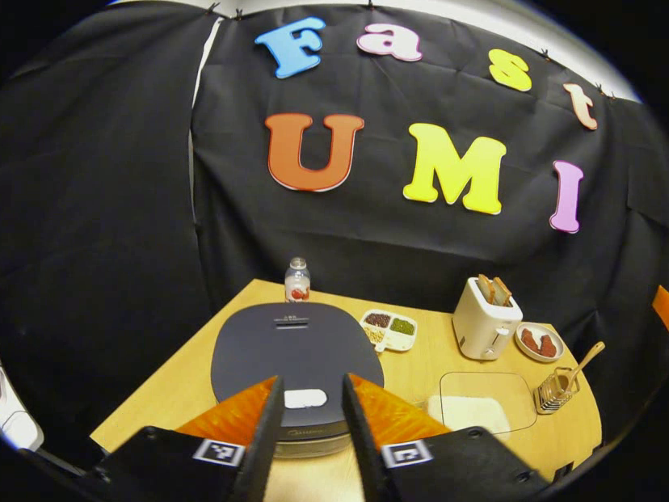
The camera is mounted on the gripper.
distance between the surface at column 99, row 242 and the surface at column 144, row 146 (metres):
0.354
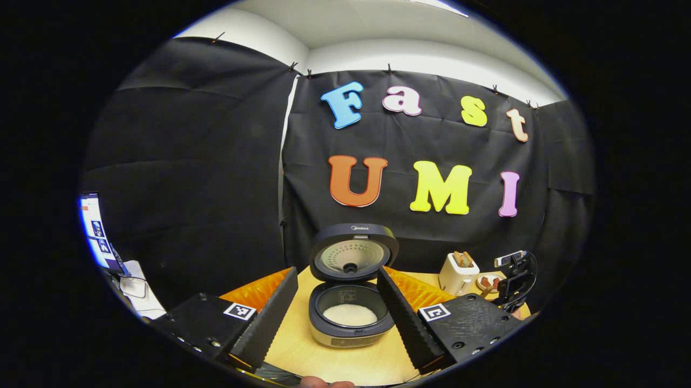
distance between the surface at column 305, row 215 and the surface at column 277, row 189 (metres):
0.232
